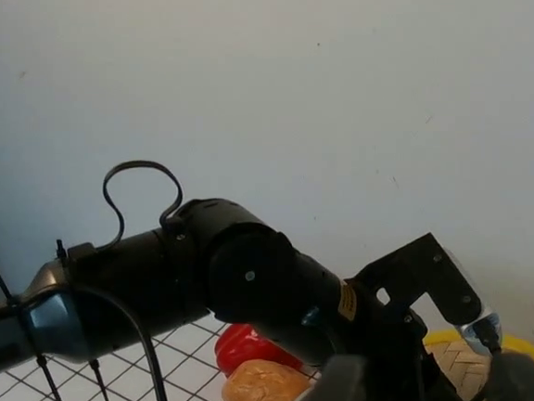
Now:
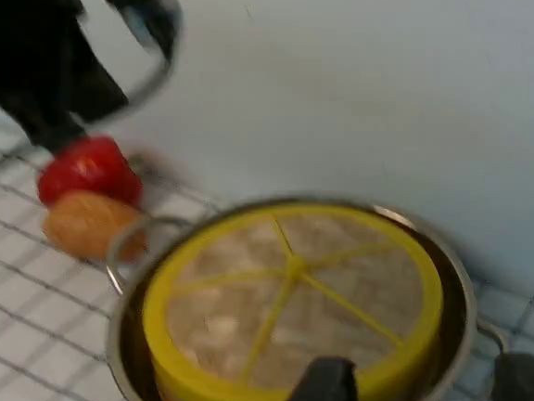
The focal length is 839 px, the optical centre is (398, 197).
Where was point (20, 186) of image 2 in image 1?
[199, 351]
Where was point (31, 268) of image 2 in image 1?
out of view
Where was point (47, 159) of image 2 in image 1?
[223, 325]
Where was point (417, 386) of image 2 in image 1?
out of view
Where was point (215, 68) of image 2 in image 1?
[375, 244]
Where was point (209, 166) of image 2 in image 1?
hidden
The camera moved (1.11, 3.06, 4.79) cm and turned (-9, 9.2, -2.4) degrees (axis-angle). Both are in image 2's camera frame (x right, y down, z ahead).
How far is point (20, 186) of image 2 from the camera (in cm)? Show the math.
Same point in image 1: (199, 351)
Lens distortion: small
Corrected for the turn = (199, 351) rotated by (9, -9.2, 2.4) degrees = (50, 210)
Disparity in x = 50 - 20 = 30 px
Pixels from centre = 50 - 398 = -348 px
Depth = (focal length * move right - pixels from centre * move ahead) / disparity = (839 * 1.11 - (-348) * 4.79) / 30 = (931.29 - (-1666.92)) / 30 = 2598.21 / 30 = 86.6 cm
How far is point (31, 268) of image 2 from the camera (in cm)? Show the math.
Same point in image 1: out of view, so can't triangulate
Depth: about 78.5 cm
